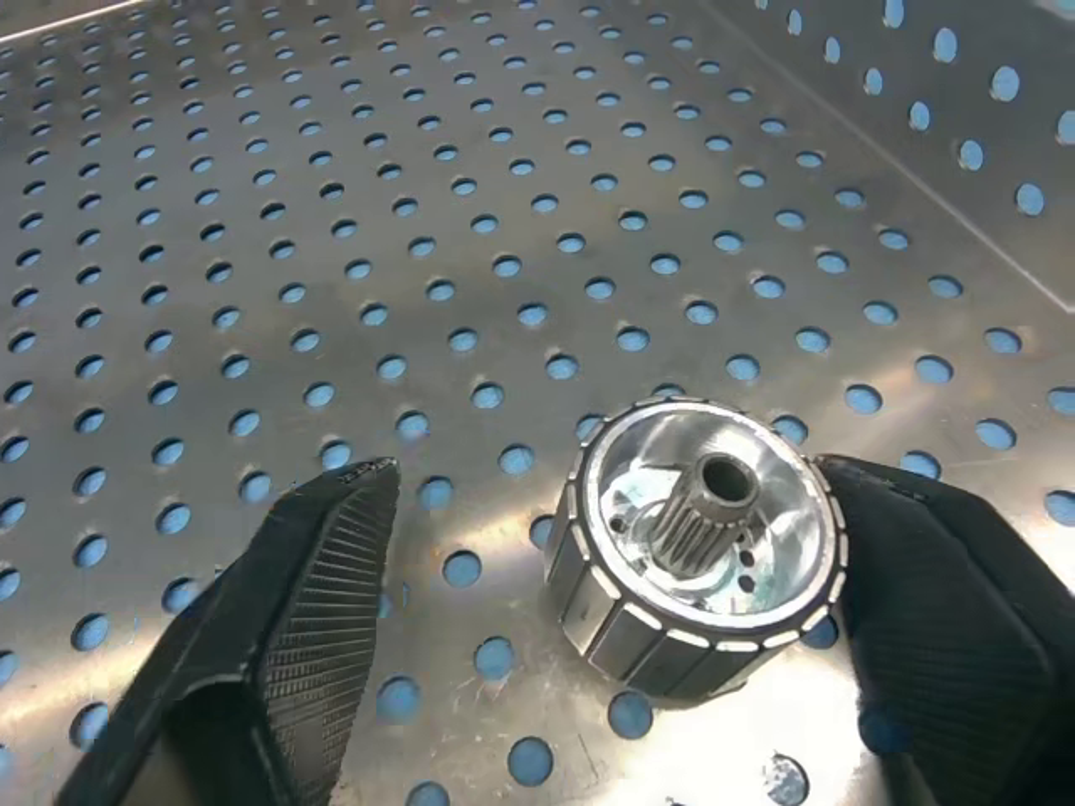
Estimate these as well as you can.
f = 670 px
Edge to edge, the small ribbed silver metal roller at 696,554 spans 3.5 centimeters.
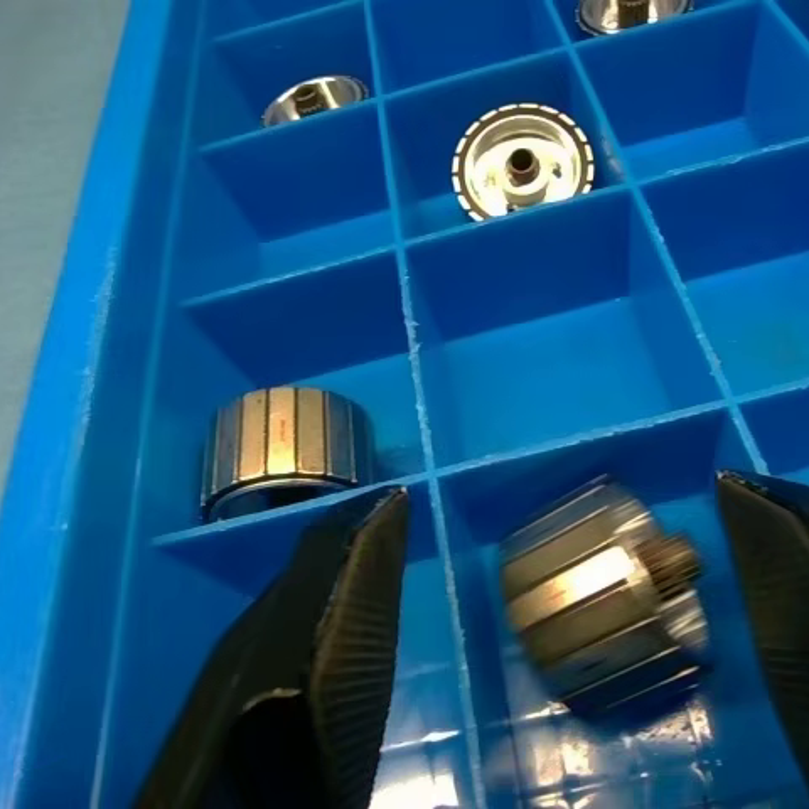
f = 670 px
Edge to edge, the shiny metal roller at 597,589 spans 3.2 centimeters.
